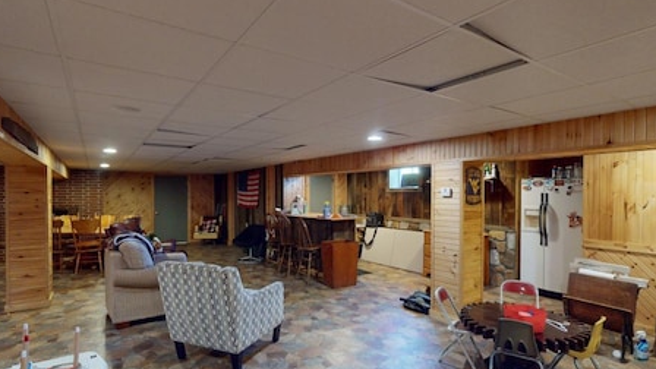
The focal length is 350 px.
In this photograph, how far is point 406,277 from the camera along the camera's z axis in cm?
663

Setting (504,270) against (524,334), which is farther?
(504,270)

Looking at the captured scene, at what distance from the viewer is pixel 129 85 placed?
2.34 metres

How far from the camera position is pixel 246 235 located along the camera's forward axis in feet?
27.8

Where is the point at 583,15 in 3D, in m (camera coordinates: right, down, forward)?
(1.03, -0.68, 1.42)

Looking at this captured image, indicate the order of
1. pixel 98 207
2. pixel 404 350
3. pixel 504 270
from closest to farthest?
1. pixel 404 350
2. pixel 504 270
3. pixel 98 207

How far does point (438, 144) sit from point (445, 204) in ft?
2.64

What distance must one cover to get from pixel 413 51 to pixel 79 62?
1790 millimetres

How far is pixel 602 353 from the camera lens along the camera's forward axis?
3439 mm

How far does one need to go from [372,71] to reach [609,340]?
4.12 meters

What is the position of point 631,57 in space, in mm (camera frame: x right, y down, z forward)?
(1601, -663, 1851)

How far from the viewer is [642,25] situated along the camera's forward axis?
1.50 metres

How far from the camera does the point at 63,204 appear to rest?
31.3 ft

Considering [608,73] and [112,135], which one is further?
[112,135]

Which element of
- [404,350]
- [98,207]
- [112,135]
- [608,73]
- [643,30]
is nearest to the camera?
[643,30]

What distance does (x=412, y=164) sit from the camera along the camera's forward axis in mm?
4934

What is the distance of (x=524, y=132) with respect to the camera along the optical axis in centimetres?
372

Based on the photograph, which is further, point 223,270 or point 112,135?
point 112,135

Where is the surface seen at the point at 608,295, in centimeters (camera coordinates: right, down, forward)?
(289, 115, 353)

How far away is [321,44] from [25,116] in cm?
313

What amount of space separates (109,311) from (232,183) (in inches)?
271

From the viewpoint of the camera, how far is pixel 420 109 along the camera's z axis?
2986mm

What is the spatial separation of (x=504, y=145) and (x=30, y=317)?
6.13 m
